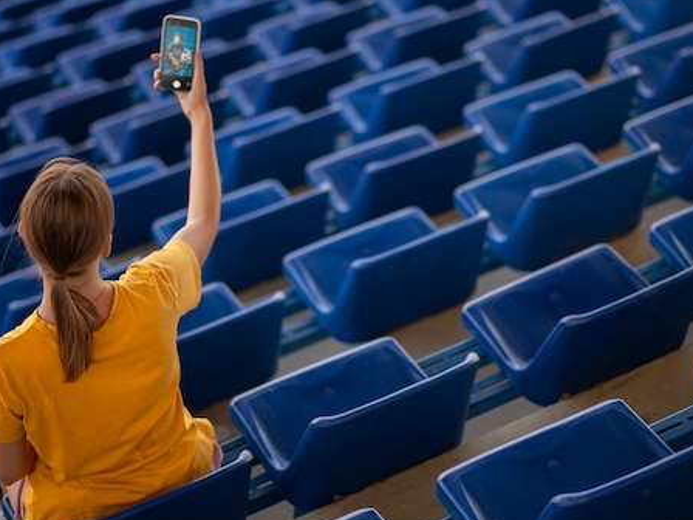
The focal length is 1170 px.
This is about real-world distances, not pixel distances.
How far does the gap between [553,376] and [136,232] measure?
1.82 meters

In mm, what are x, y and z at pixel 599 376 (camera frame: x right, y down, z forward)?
(650, 300, 3005)

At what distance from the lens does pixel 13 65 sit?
20.8 ft

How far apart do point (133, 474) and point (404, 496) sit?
82cm

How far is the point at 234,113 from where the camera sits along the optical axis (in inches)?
211

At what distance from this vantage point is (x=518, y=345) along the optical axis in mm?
3100

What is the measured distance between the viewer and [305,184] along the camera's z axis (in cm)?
457

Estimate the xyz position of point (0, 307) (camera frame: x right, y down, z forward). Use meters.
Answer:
(-1.06, 0.14, 3.58)

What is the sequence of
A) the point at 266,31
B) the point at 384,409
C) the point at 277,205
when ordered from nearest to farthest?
the point at 384,409, the point at 277,205, the point at 266,31

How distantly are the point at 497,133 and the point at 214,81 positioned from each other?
164cm

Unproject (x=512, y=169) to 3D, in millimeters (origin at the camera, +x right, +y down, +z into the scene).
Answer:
(535, -291, 3775)

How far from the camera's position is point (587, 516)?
219 cm

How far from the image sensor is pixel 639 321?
9.49 ft

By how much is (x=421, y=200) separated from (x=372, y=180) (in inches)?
11.1

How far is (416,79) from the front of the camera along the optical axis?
14.8ft

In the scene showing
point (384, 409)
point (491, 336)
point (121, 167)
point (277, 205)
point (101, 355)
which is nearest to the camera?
point (101, 355)

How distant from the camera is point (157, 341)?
2.14 meters

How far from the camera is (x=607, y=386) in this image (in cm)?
310

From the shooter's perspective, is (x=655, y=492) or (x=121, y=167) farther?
(x=121, y=167)

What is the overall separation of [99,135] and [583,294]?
2.50 m

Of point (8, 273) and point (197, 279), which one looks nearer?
point (197, 279)

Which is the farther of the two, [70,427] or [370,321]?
[370,321]

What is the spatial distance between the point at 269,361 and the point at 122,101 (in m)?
2.39
